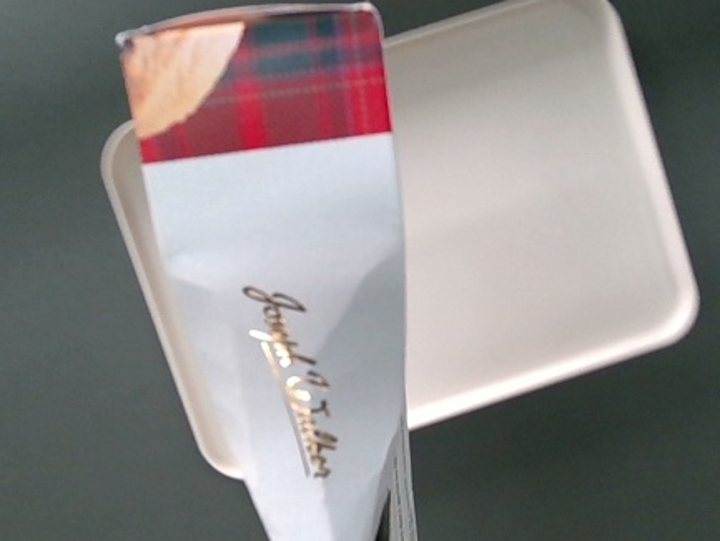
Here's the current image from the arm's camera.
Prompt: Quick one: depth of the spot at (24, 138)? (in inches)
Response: 18 inches

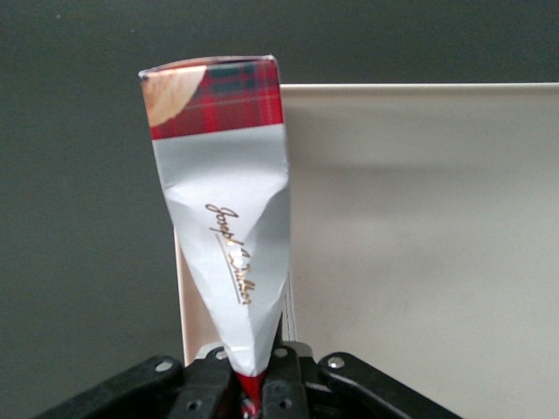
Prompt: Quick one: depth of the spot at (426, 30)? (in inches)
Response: 8 inches

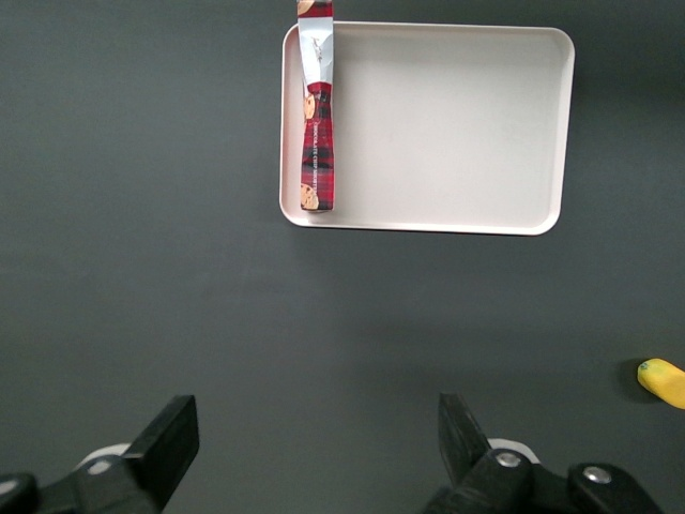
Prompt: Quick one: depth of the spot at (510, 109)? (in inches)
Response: 22 inches

